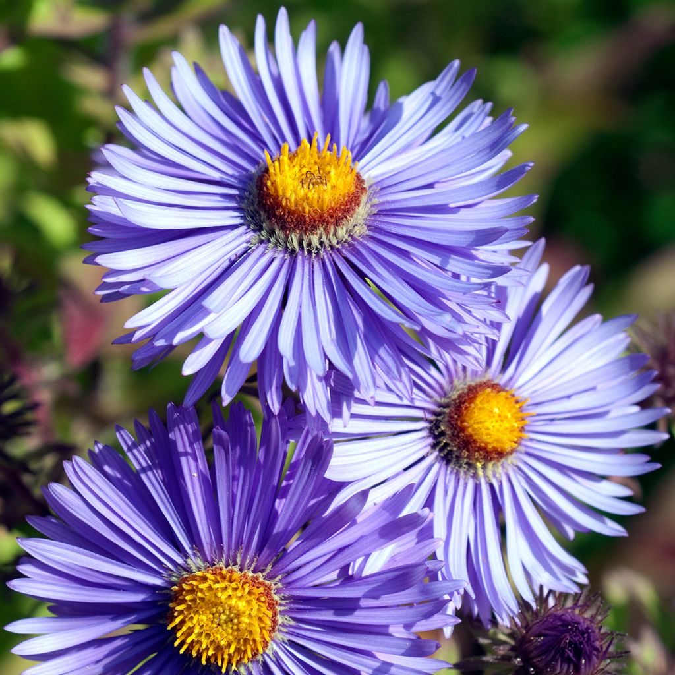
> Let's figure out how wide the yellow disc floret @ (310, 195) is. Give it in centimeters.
1.0 cm
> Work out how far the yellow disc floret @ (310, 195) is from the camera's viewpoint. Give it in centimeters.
11.8 cm
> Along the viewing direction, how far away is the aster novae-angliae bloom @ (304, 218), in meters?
0.118 m
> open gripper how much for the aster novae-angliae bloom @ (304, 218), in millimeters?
38 mm
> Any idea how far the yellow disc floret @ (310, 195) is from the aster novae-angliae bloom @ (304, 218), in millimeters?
2 mm
